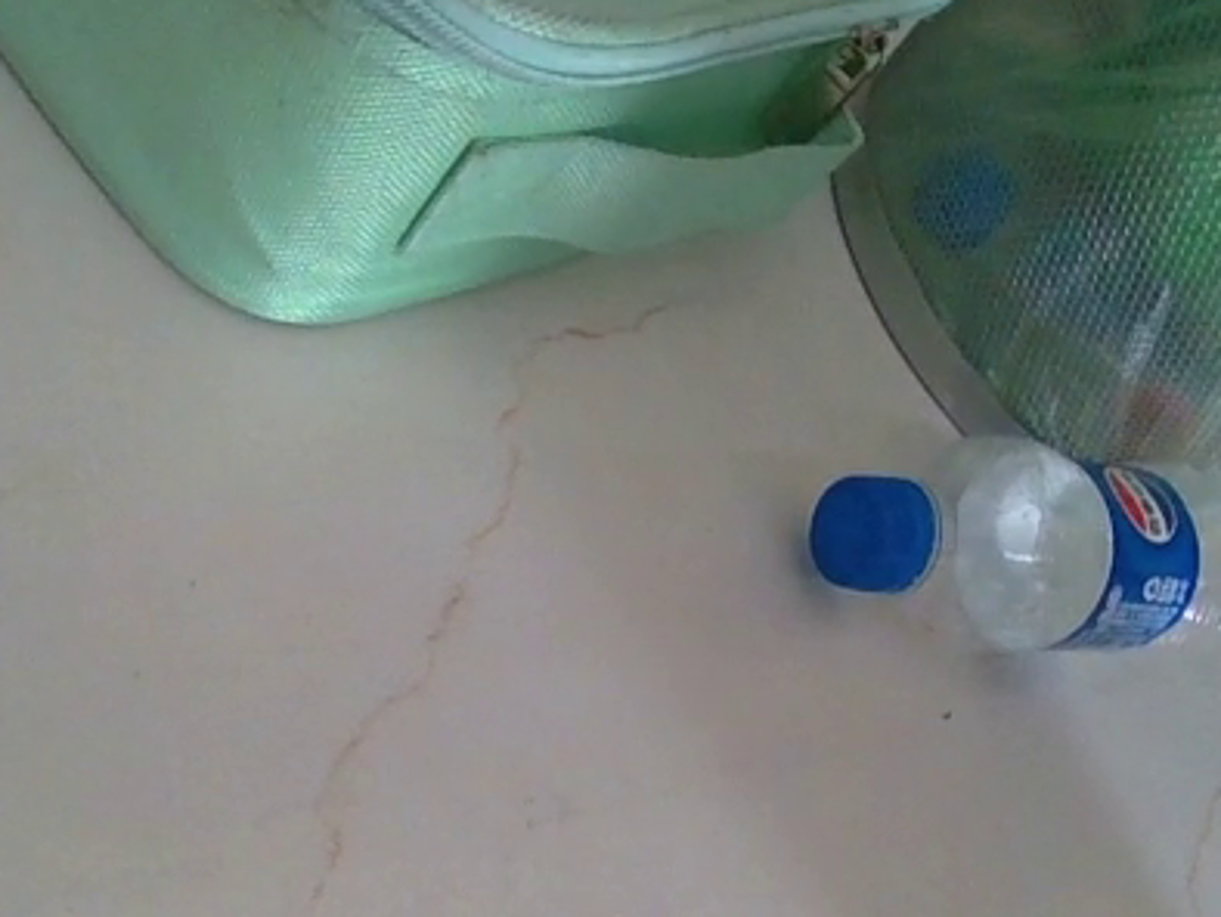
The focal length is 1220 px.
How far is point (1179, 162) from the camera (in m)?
0.333
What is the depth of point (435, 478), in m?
0.273
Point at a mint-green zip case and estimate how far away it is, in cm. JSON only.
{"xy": [361, 109], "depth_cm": 21.6}
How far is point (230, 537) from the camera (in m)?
0.238
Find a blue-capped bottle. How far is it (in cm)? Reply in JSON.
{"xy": [1061, 552], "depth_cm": 32.3}
